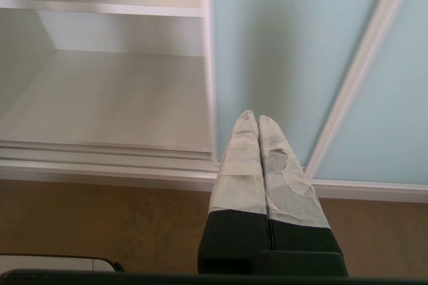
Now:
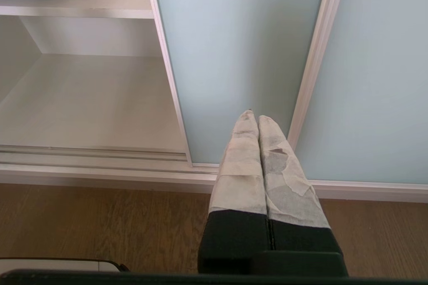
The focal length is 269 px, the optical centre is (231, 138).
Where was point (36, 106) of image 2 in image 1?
[54, 102]
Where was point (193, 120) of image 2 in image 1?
[226, 119]
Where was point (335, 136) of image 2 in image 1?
[368, 138]
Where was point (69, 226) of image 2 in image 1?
[92, 224]
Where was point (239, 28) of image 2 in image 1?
[289, 29]
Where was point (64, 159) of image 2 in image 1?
[86, 157]
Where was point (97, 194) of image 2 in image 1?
[119, 193]
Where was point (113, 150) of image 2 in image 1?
[135, 148]
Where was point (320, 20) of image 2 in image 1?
[374, 22]
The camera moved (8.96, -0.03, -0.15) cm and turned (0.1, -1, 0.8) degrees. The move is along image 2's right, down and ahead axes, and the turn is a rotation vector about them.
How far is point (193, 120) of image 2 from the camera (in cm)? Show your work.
In image 1: (226, 119)
Lens distortion: small
With the camera's turn undone = (226, 119) rotated by (-0.1, 1, -0.8) degrees = (230, 120)
Parallax in x = 230 - 193 = 37 px
Pixels from centre = 230 - 231 = -1 px
Depth = (focal length × move right - pixels from centre × move ahead) / parallax = (269 × 8.96 - (-1) × (-0.15)) / 37 = (2410.24 - 0.15) / 37 = 2410.09 / 37 = 65.1 cm
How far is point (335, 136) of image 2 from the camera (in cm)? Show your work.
In image 1: (368, 138)
Lens distortion: small
With the camera's turn undone = (368, 138) rotated by (-0.1, 1, -0.8) degrees = (374, 137)
Parallax in x = 374 - 335 = 39 px
Pixels from centre = 374 - 231 = 143 px
Depth = (focal length × move right - pixels from centre × move ahead) / parallax = (269 × 8.96 - 143 × (-0.15)) / 39 = (2410.24 - (-21.45)) / 39 = 2431.69 / 39 = 62.4 cm
